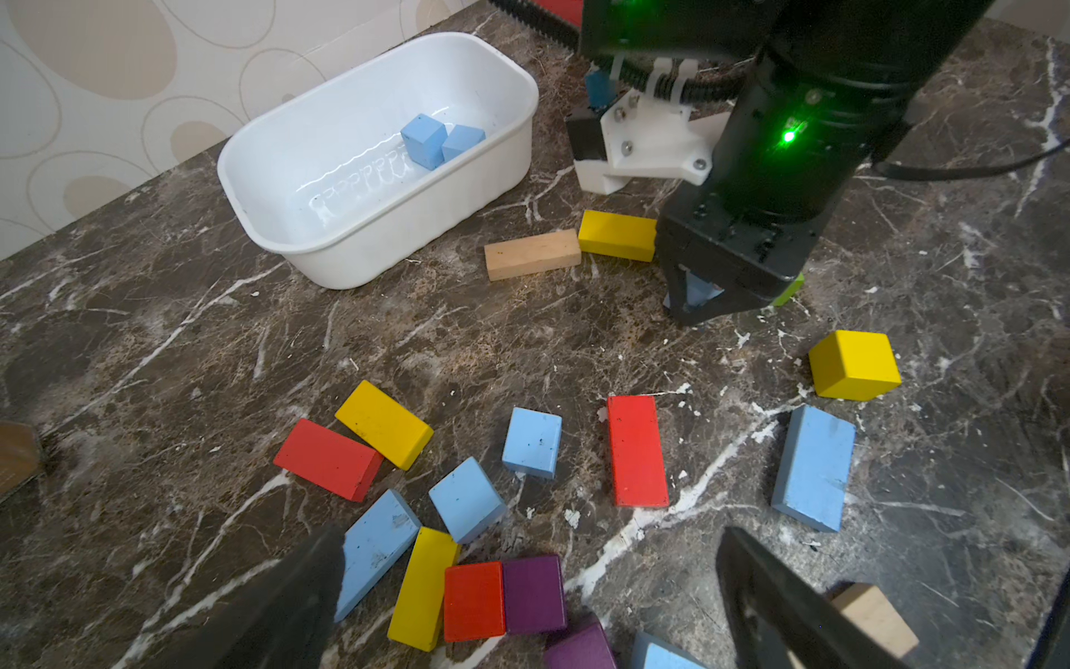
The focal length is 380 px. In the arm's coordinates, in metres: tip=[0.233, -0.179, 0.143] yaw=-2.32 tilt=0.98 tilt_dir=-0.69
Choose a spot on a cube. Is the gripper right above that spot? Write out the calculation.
Cube: pixel (531, 442)
Where the gripper would land: (549, 551)
Error right in the picture ~ -0.009 m
Error up in the picture ~ 0.051 m
Picture right, in the arm's axes = (cos(yaw), sin(yaw)) = (cos(-2.32), sin(-2.32)) = (-0.681, -0.732)
Picture up, in the arm's axes = (-sin(yaw), cos(yaw)) = (0.732, -0.681)
Move = error right * picture right + error up * picture up = -0.009 * (-0.681, -0.732) + 0.051 * (0.732, -0.681) = (0.043, -0.028) m
Goal = tip + move = (0.233, -0.179) + (0.043, -0.028) = (0.276, -0.207) m
Length of the move = sqrt(0.043**2 + (-0.028)**2) = 0.051 m
Lined up (within 0.02 m)? 0.051 >= 0.02, so no
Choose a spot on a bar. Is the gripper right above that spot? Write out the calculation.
Bar: pixel (373, 545)
Where the gripper would land: (549, 551)
Error right in the picture ~ -0.100 m
Error up in the picture ~ 0.003 m
Picture right, in the arm's axes = (cos(yaw), sin(yaw)) = (cos(-2.32), sin(-2.32)) = (-0.681, -0.732)
Picture up, in the arm's axes = (-sin(yaw), cos(yaw)) = (0.732, -0.681)
Move = error right * picture right + error up * picture up = -0.100 * (-0.681, -0.732) + 0.003 * (0.732, -0.681) = (0.070, 0.071) m
Goal = tip + move = (0.233, -0.179) + (0.070, 0.071) = (0.303, -0.108) m
Length of the move = sqrt(0.070**2 + 0.071**2) = 0.100 m
Lined up (within 0.02 m)? 0.100 >= 0.02, so no
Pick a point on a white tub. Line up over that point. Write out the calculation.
White tub: pixel (375, 255)
Where the gripper would land: (549, 551)
Error right in the picture ~ -0.128 m
Error up in the picture ~ 0.186 m
Picture right, in the arm's axes = (cos(yaw), sin(yaw)) = (cos(-2.32), sin(-2.32)) = (-0.681, -0.732)
Picture up, in the arm's axes = (-sin(yaw), cos(yaw)) = (0.732, -0.681)
Move = error right * picture right + error up * picture up = -0.128 * (-0.681, -0.732) + 0.186 * (0.732, -0.681) = (0.223, -0.033) m
Goal = tip + move = (0.233, -0.179) + (0.223, -0.033) = (0.456, -0.212) m
Length of the move = sqrt(0.223**2 + (-0.033)**2) = 0.225 m
Lined up already (within 0.02 m)? 0.225 >= 0.02, so no
